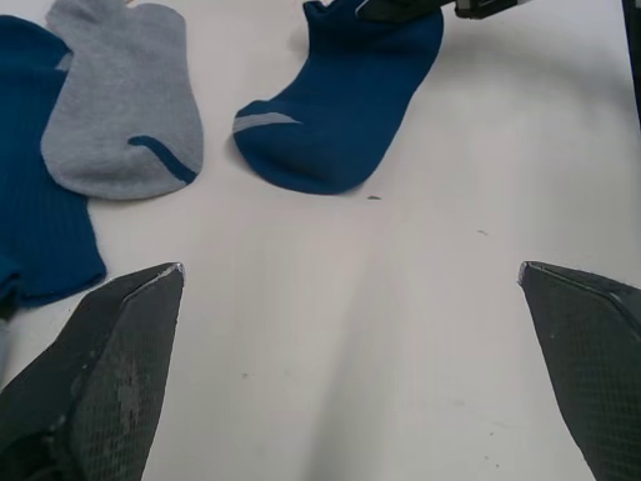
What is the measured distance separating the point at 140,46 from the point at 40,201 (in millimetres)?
138

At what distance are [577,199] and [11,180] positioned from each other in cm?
31.1

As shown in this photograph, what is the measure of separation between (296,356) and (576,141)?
25.6 centimetres

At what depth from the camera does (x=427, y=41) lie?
324mm

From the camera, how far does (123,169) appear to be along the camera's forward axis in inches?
9.03

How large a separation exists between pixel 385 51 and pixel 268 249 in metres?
0.170

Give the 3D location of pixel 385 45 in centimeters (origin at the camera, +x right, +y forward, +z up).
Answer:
(4.3, 32.3, 12.9)

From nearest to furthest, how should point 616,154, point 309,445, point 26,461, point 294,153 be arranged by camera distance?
point 26,461 < point 309,445 < point 294,153 < point 616,154

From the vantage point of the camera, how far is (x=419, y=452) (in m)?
0.188

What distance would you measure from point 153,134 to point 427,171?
0.155m

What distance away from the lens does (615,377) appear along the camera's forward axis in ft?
0.237

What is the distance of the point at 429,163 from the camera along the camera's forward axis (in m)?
0.296

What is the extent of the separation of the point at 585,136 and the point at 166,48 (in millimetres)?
291

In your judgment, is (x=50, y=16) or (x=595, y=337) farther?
(x=50, y=16)

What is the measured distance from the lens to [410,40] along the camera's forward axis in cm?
32.1

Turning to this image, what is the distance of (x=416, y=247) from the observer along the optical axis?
9.97 inches

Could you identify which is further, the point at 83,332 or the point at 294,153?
the point at 294,153

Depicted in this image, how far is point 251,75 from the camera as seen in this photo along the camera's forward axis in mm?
323

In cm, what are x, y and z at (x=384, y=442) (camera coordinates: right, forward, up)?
(2.4, 18.8, -7.7)

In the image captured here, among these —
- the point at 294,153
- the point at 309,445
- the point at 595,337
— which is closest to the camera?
the point at 595,337

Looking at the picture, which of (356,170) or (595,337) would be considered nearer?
(595,337)

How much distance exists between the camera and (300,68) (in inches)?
13.29

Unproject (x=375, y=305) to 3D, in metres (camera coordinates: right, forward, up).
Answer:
(0.025, 0.227, -0.030)
